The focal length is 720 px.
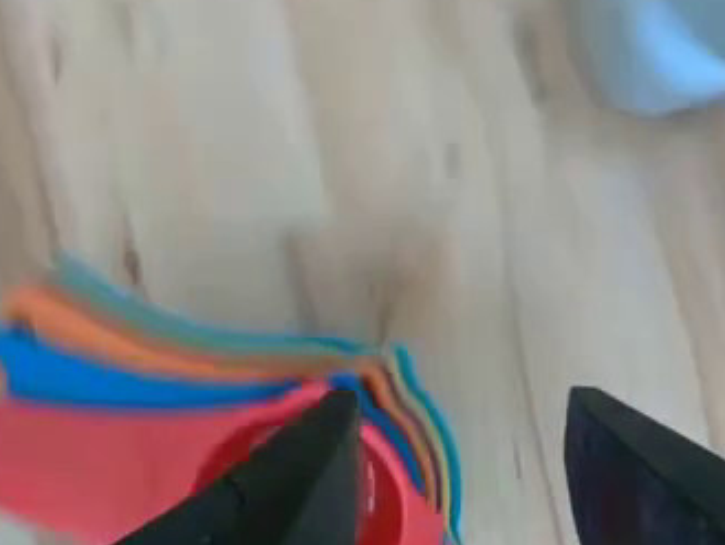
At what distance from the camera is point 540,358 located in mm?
247

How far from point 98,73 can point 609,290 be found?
0.193m

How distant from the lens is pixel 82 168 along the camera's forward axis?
0.254 m

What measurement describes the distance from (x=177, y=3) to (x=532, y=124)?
5.10 inches

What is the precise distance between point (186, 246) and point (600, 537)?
0.190m

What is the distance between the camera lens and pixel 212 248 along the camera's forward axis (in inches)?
9.93

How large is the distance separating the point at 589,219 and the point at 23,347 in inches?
7.16

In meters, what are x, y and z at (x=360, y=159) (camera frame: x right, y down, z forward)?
(0.000, -0.039, 0.250)

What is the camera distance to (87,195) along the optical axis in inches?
10.00

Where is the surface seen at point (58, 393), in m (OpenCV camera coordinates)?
(-0.079, 0.032, 0.190)

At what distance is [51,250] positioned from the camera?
25.4 cm

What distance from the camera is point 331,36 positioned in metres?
0.251

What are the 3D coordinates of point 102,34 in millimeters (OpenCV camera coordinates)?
(-89, -82, 254)

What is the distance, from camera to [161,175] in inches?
9.97

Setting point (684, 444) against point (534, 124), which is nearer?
point (684, 444)

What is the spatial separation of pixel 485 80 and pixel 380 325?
9.2 cm

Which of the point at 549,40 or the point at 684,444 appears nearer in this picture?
the point at 684,444

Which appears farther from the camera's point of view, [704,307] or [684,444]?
[704,307]

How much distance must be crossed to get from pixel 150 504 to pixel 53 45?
164mm

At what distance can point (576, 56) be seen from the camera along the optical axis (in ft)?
0.811

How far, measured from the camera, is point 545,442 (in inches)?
9.73
